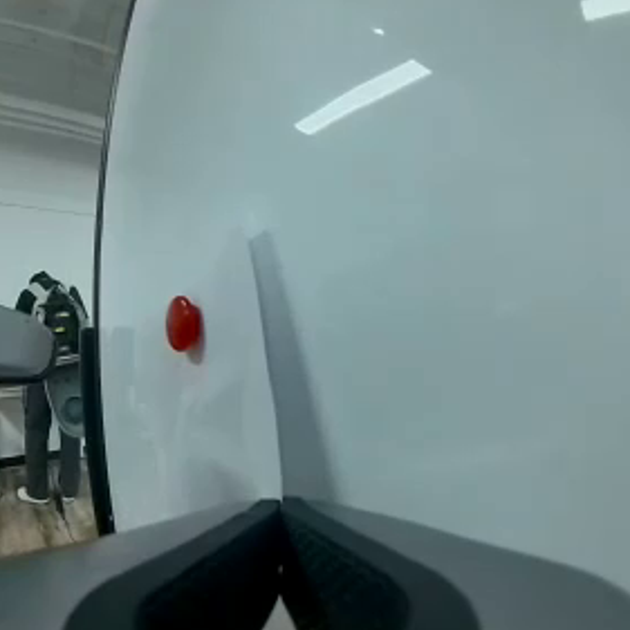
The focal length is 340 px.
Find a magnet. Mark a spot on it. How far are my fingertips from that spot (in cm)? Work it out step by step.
Where the fingertips would meet: pixel (259, 487), depth ≈ 10.7 cm
Magnet: pixel (184, 326), depth ≈ 17.4 cm
Forward = object depth - fingertip depth = 17.4 - 10.7 = 6.7 cm
Right of the fingertips ≈ -4.3 cm
Down from the fingertips ≈ -5.4 cm
Straight-line distance = √(forward² + right² + down²) = √(6.7² + (-4.3)² + (-5.4)²) = 9.6 cm
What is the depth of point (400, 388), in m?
0.095
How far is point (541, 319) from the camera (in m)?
0.067
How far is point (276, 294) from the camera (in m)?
0.133
